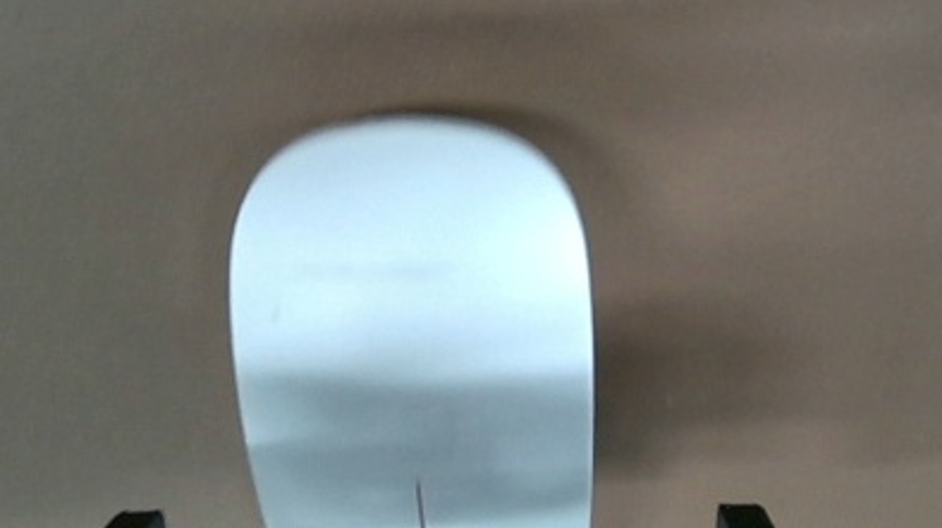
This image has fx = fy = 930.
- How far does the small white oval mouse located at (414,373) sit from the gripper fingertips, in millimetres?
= 33
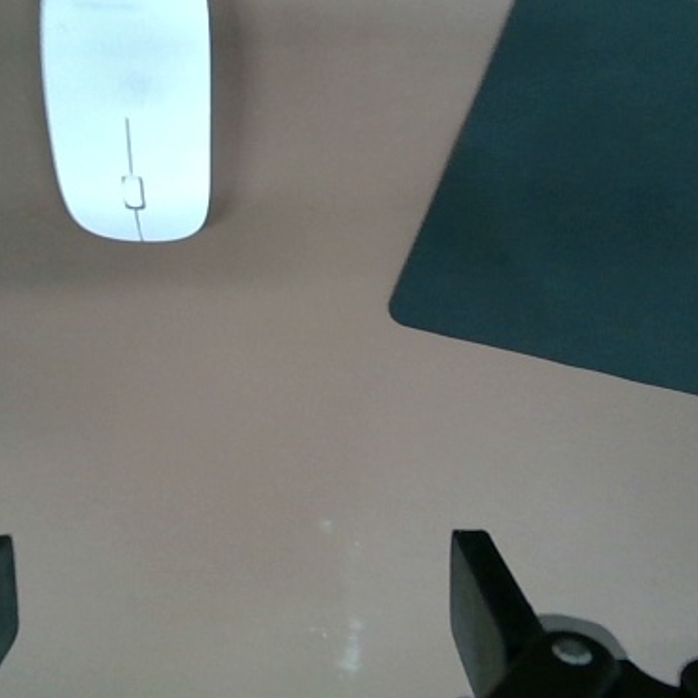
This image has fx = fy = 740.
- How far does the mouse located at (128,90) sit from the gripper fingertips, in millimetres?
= 162
